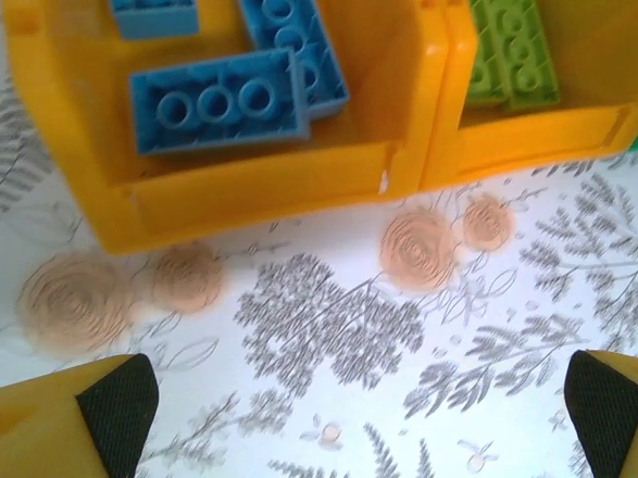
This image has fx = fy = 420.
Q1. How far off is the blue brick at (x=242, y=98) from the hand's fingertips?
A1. 10.7 cm

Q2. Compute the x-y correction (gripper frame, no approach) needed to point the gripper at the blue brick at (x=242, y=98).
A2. 4.2 cm left; 4.4 cm up

